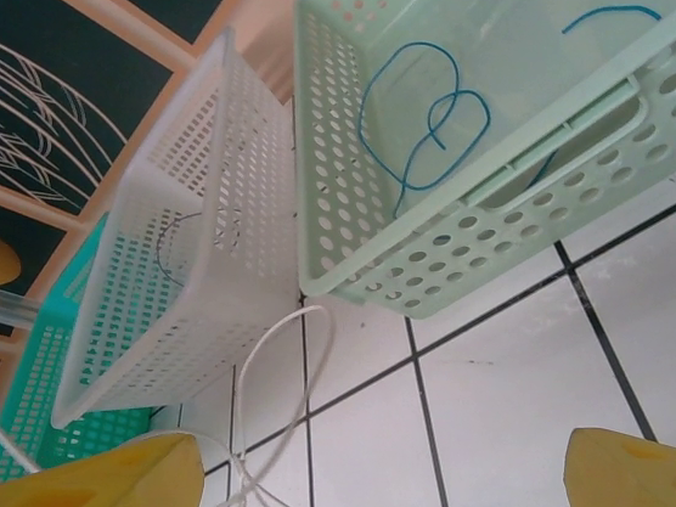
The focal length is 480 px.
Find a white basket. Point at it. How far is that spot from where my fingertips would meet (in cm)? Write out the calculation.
Where the fingertips would meet: pixel (382, 455), depth ≈ 9.3 cm
White basket: pixel (192, 280), depth ≈ 28.8 cm
Forward = object depth - fingertip depth = 28.8 - 9.3 = 19.5 cm
Right of the fingertips ≈ -11.0 cm
Down from the fingertips ≈ -3.3 cm
Distance = √(forward² + right² + down²) = √(19.5² + (-11.0)² + (-3.3)²) = 22.6 cm
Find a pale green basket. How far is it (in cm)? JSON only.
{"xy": [632, 94], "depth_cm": 15.4}
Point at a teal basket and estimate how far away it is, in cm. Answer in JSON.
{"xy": [97, 432], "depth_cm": 46.6}
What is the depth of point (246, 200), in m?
0.371
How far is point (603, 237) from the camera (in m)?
0.222
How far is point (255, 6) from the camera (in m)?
0.525
